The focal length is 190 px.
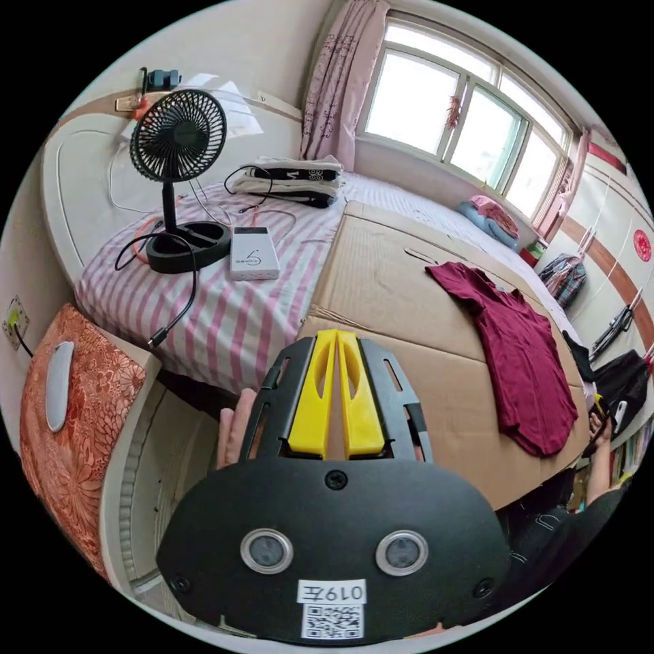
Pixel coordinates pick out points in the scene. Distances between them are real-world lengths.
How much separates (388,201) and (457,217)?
1.195 meters

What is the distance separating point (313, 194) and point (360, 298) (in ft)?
2.186

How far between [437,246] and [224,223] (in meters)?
0.847

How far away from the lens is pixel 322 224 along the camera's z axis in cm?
63.5

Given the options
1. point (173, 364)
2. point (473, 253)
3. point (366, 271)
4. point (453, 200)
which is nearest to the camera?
point (173, 364)

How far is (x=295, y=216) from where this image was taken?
25.10 inches

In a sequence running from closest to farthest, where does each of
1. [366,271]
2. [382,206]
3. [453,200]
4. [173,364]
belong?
[173,364]
[366,271]
[382,206]
[453,200]

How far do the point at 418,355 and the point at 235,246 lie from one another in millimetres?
465

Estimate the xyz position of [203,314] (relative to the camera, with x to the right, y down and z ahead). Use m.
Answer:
(-0.224, -0.032, 0.302)

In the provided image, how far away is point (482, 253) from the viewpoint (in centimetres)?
94.2

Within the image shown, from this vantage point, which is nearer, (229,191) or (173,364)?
(173,364)

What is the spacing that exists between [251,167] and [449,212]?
7.319ft

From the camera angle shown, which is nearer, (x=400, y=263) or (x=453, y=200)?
(x=400, y=263)

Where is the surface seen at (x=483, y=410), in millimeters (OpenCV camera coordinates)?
(295, 149, 277)

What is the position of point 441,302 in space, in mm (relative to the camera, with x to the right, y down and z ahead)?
(296, -77, 452)

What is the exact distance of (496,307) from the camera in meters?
0.518

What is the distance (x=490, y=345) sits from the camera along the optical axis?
37.1 cm

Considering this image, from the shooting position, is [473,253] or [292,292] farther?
[473,253]

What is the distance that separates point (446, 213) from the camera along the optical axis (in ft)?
5.254

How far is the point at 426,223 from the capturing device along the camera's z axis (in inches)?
42.29

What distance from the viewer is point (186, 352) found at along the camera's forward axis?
292 mm

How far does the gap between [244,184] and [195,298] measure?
71.5cm

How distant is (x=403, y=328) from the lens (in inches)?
14.31
